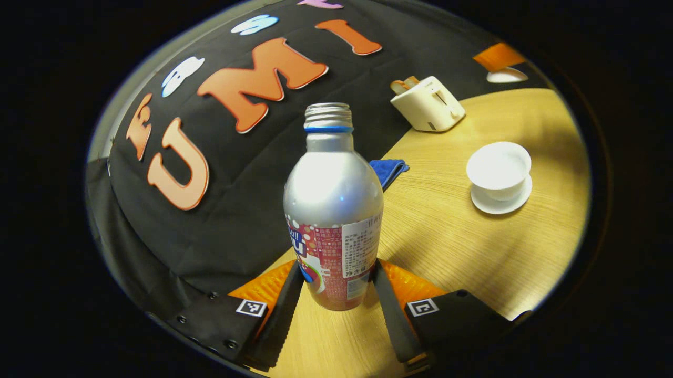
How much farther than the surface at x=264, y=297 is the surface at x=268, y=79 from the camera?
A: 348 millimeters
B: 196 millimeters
B
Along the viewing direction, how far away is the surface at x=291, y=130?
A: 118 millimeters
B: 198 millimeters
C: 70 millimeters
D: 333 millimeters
D
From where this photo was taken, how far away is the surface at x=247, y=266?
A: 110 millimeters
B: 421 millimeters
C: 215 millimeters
B
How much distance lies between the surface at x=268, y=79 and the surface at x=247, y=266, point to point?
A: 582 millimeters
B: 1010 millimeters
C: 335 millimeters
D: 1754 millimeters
A
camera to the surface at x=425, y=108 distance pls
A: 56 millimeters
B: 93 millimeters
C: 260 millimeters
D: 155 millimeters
C
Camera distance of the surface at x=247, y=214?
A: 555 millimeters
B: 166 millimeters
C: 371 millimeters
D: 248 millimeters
C
